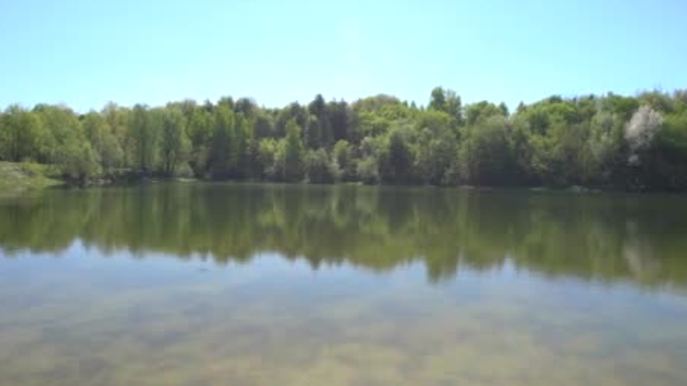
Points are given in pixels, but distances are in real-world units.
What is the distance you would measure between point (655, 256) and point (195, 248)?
56.3 feet

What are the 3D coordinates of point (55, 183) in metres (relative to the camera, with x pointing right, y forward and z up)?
(-33.32, 60.01, 1.18)

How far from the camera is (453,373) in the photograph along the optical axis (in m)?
7.89

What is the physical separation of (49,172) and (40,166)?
51.6 inches

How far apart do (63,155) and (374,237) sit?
55.6 meters

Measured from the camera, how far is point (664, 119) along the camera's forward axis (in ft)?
239

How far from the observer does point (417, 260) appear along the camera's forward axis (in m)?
17.7

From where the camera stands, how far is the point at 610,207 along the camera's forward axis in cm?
4229

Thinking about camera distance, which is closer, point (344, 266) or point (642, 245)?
point (344, 266)

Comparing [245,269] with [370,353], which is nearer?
[370,353]

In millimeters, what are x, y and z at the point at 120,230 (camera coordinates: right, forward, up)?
(-10269, 23903, -1708)

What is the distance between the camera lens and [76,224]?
83.9ft

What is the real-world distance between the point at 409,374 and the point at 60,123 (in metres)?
81.8

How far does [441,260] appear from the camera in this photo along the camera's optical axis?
17655 mm

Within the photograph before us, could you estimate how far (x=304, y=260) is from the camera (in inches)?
680

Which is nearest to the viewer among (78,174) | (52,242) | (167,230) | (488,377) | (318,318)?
(488,377)

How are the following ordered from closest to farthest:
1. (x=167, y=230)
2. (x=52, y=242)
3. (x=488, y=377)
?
(x=488, y=377) < (x=52, y=242) < (x=167, y=230)

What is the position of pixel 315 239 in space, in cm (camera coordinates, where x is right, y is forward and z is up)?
(-120, 2212, -200)

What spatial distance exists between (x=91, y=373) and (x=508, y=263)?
13268mm

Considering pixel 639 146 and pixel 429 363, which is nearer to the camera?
pixel 429 363

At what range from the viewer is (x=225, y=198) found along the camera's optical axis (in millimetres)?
46822

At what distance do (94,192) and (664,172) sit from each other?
72225 millimetres

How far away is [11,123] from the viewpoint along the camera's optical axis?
237ft
